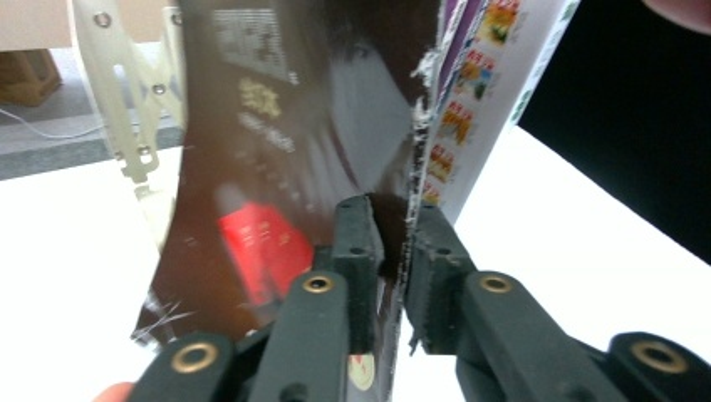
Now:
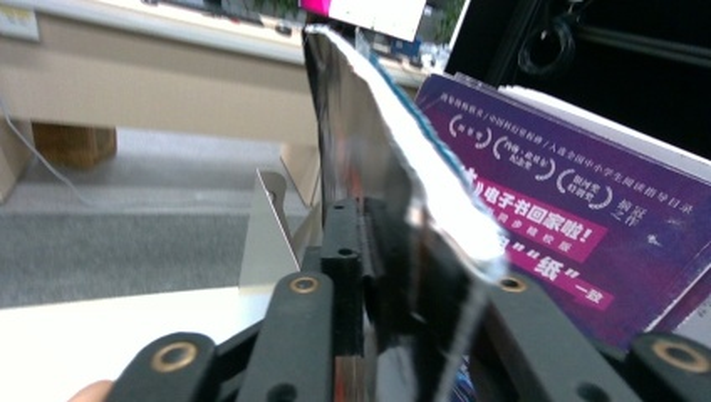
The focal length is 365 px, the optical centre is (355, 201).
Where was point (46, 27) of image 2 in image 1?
out of view
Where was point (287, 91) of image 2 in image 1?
out of view
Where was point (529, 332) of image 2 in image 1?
on the gripper
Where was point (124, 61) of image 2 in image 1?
out of view
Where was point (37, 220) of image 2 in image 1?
[2, 161]
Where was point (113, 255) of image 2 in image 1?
hidden
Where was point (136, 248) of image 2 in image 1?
hidden
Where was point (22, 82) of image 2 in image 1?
out of view
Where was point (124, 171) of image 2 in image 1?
[77, 99]
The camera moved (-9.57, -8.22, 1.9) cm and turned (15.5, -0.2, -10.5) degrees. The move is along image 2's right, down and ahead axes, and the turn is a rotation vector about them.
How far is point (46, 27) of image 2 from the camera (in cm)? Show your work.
Same point in image 1: out of view, so can't triangulate
Depth by eye ≈ 106.1 cm
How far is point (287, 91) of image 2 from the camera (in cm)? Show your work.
Same point in image 1: out of view, so can't triangulate
Depth by eye ≈ 144.6 cm
